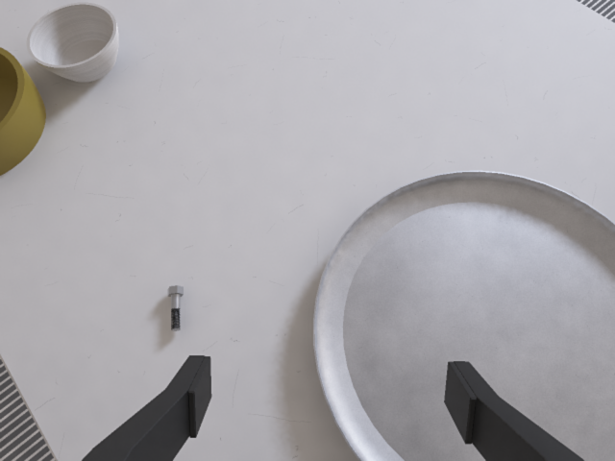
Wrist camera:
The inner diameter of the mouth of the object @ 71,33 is 6.9cm.
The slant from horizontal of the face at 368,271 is 0°.
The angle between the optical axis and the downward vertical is 24°.
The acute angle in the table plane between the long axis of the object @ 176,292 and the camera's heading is 3°.
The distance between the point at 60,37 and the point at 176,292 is 26.7cm.
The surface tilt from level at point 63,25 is 68°.
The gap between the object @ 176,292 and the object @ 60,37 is 19.9cm.
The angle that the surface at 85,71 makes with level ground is 69°.
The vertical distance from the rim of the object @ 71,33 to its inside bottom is 2.8cm.
